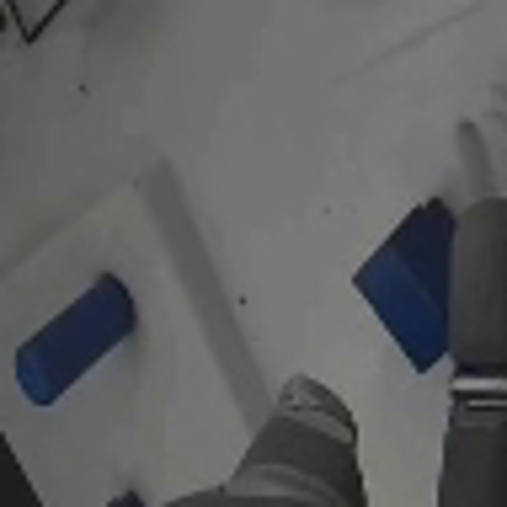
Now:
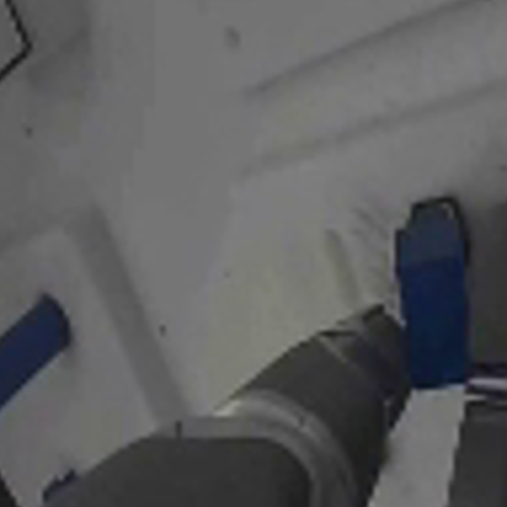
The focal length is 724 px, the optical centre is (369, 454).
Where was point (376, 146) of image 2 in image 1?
out of view
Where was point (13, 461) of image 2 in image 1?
[59, 489]
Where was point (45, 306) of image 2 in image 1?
[105, 285]
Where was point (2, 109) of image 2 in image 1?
[56, 64]
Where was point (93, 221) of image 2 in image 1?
[163, 177]
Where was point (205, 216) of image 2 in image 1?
[301, 144]
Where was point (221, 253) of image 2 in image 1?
[320, 187]
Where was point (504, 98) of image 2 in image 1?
out of view
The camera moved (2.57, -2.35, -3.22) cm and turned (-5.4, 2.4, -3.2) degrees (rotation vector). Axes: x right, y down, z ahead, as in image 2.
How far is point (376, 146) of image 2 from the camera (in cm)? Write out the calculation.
In image 1: out of view, so can't triangulate
Estimated depth ~ 14.8 cm
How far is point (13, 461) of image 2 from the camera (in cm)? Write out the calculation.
In image 1: (59, 489)
Lens distortion: too large to triangulate
Estimated depth ~ 31.0 cm
